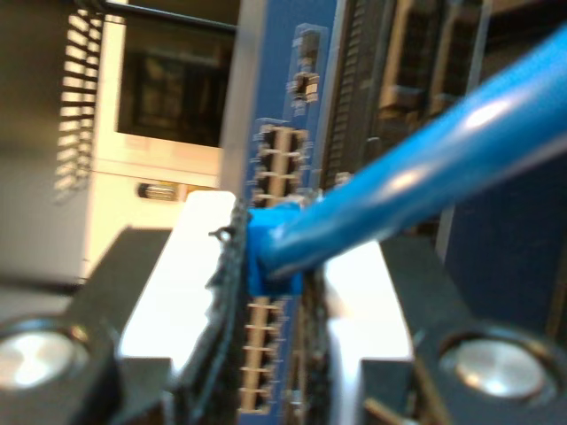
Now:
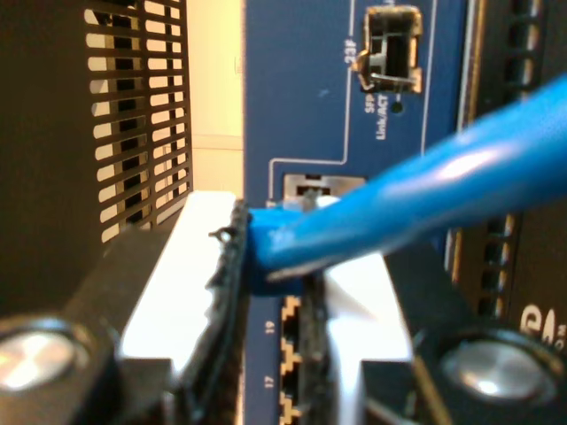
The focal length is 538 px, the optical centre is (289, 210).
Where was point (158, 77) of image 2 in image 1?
[89, 83]
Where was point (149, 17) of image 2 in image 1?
[91, 40]
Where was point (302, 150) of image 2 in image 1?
[272, 116]
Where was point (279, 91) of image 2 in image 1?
[267, 94]
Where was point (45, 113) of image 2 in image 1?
[52, 94]
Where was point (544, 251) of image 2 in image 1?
[348, 154]
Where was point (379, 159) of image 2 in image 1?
[298, 122]
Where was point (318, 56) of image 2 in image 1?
[282, 84]
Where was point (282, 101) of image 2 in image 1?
[268, 97]
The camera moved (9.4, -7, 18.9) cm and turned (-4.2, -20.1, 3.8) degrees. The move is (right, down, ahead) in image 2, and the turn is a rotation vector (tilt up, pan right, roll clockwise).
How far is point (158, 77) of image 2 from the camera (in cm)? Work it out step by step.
Same point in image 1: (89, 83)
Lens distortion: small
With the camera's turn undone = (89, 83) rotated by (4.2, 20.1, -3.8) degrees = (276, 57)
Shift in x = 276 − 158 = 118 px
Pixels from centre = 276 − 289 = -13 px
Depth = (focal length × move right − pixels from centre × move ahead) / shift = (538 × 9.4 − (-13) × 18.9) / 118 = (5057.2 − (-245.7)) / 118 = 5302.9 / 118 = 44.9 cm
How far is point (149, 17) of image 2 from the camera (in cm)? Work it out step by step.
Same point in image 1: (91, 40)
Lens distortion: small
With the camera's turn undone = (91, 40) rotated by (4.2, 20.1, -3.8) degrees = (274, 15)
Shift in x = 274 − 149 = 125 px
Pixels from centre = 274 − 289 = -15 px
Depth = (focal length × move right − pixels from centre × move ahead) / shift = (538 × 9.4 − (-15) × 18.9) / 125 = (5057.2 − (-283.5)) / 125 = 5340.7 / 125 = 42.7 cm
